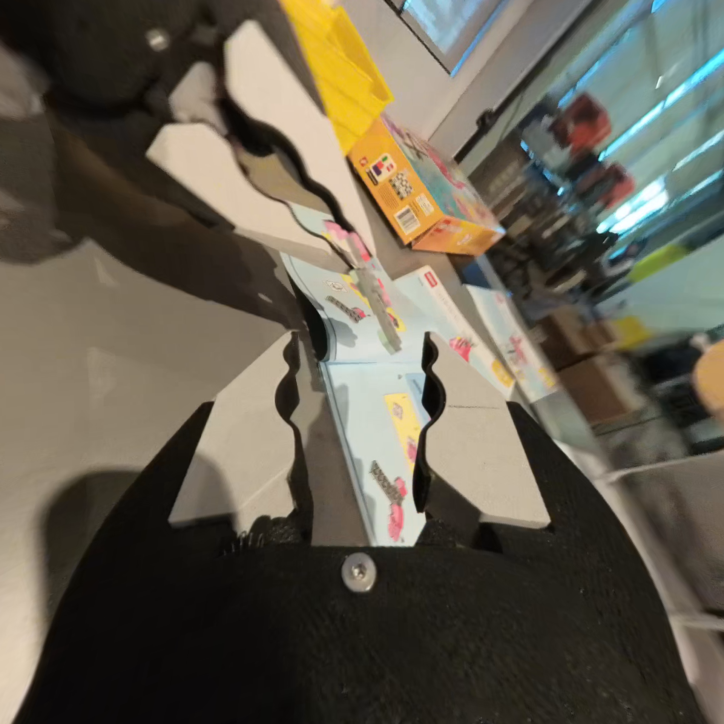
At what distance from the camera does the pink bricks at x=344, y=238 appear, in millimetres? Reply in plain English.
Seen from the camera, the pink bricks at x=344, y=238 lies at a depth of 151 millimetres.
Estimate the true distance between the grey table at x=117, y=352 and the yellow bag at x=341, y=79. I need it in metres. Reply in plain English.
The direct distance between the grey table at x=117, y=352 and the yellow bag at x=341, y=79 works out to 0.326 metres.
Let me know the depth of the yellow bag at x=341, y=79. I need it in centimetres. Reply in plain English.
In this image, the depth of the yellow bag at x=341, y=79 is roughly 29.8 centimetres.
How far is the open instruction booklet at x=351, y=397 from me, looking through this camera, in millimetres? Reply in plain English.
Relative to the camera, the open instruction booklet at x=351, y=397 sits at a depth of 224 millimetres.
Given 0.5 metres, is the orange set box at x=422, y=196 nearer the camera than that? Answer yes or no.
Yes.
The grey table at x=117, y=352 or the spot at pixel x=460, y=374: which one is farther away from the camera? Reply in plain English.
Between the grey table at x=117, y=352 and the spot at pixel x=460, y=374, the one lying at greater depth is the grey table at x=117, y=352.
